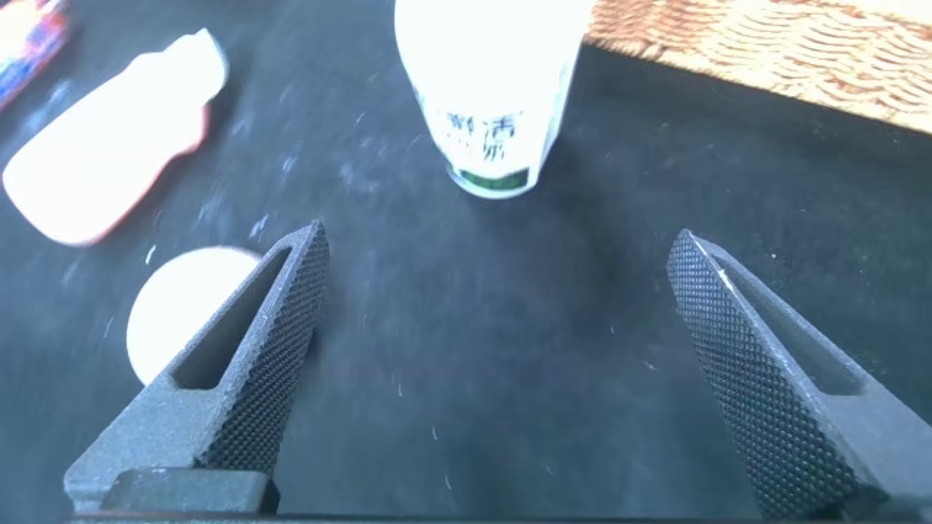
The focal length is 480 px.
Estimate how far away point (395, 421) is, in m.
0.223
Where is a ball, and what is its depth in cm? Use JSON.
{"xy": [182, 304], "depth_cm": 21.1}
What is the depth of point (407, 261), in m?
0.233
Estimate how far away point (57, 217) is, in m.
0.230
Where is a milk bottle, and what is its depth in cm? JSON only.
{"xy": [490, 88], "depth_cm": 13.3}
